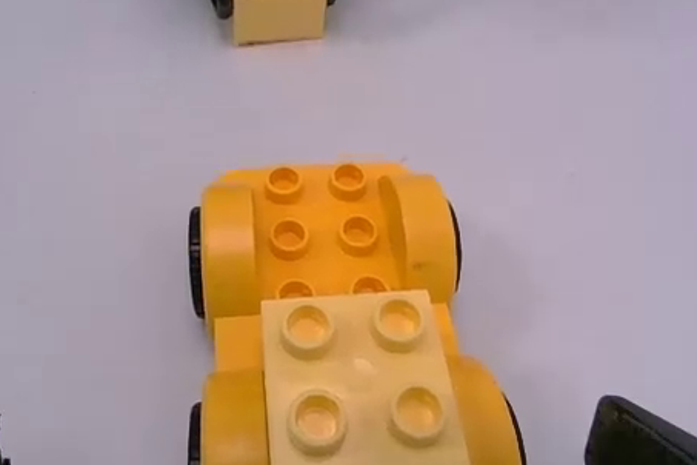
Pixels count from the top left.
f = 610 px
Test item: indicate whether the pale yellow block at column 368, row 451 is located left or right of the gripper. Right.
